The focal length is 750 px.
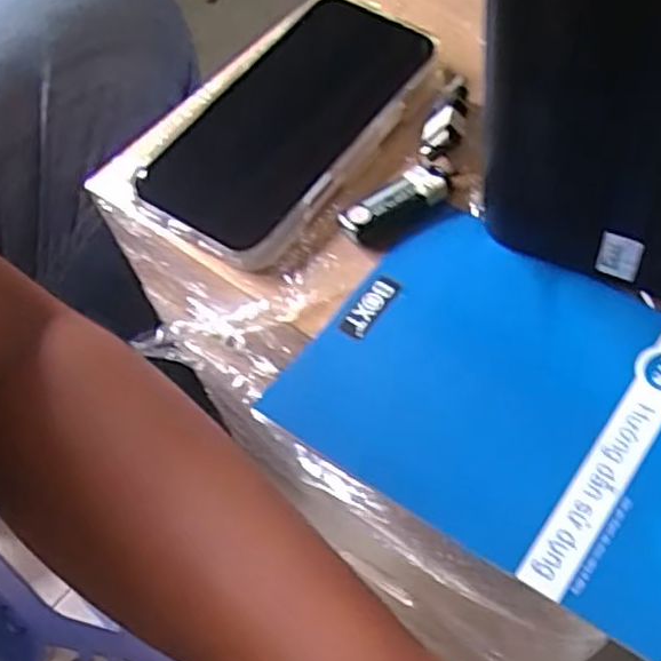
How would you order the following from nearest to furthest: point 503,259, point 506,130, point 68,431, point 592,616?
point 592,616, point 68,431, point 503,259, point 506,130

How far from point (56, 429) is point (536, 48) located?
0.786 feet

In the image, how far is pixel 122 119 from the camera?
0.554 metres

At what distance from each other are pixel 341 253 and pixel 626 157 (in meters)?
0.150

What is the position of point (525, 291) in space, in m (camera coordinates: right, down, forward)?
(0.087, -0.018, 0.334)

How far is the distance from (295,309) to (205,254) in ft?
0.171

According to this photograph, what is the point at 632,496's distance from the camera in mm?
279

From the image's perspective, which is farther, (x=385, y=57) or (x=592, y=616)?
(x=385, y=57)

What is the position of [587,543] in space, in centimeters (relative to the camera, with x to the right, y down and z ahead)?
(9.9, 8.2, 27.1)

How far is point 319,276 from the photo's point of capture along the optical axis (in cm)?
35.3

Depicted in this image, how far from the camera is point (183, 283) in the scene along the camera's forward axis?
1.315 ft

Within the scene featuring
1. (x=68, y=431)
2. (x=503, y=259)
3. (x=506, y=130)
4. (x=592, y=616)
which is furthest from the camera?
(x=506, y=130)

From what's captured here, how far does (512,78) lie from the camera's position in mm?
348

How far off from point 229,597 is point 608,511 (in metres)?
0.147

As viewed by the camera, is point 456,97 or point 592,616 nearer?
point 592,616

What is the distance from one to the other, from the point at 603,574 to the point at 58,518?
20.8cm

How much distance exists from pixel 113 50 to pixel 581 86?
0.327m

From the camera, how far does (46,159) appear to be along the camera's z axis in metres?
0.533

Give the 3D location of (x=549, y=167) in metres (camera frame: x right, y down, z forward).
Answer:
(0.114, -0.084, 0.395)

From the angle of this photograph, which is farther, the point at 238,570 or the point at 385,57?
the point at 385,57

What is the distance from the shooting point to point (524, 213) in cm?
43.7

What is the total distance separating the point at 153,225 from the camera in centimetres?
38.1

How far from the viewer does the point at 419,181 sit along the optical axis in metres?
0.364
